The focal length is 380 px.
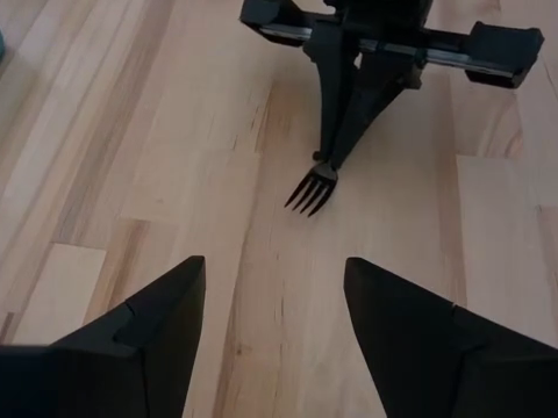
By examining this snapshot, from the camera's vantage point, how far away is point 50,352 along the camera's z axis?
0.034 metres

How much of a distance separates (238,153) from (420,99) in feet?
0.483

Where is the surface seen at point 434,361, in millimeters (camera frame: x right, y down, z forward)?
(27, 27, 68)

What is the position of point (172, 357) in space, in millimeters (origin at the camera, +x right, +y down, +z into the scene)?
(-21, 29, 72)

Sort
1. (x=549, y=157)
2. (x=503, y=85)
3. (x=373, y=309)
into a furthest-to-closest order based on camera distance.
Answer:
(x=549, y=157)
(x=503, y=85)
(x=373, y=309)

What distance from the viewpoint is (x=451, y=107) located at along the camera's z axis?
0.976 ft

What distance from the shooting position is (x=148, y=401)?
59 millimetres

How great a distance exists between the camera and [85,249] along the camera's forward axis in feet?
0.819

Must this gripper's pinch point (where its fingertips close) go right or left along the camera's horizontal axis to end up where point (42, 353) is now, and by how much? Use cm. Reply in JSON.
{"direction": "left", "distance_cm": 2.2}

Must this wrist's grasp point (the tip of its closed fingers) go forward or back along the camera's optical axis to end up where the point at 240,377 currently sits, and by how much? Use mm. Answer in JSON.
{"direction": "forward", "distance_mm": 104}

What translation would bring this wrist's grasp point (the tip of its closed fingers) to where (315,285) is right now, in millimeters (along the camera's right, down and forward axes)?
(22, 27, 128)

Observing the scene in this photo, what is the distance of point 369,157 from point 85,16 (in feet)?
1.028

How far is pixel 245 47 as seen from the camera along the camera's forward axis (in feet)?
1.096

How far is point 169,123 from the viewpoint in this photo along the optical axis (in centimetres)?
29.7

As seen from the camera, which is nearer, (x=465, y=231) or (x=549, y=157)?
(x=465, y=231)

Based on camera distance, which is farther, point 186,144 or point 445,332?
point 186,144

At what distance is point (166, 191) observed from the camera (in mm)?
270

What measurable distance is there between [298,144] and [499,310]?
0.167 metres

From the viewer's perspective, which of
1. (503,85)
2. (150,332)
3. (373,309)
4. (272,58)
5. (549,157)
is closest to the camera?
(150,332)

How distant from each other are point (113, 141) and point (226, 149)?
0.093 m

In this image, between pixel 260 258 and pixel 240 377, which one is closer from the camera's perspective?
pixel 240 377

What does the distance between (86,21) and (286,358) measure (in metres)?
0.364

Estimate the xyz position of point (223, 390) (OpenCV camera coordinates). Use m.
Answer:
(-0.032, 0.103, 0.210)

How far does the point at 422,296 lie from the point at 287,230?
0.175 m

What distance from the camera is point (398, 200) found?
26.3cm

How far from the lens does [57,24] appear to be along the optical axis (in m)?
0.358

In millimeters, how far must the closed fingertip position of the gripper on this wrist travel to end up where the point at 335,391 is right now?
133
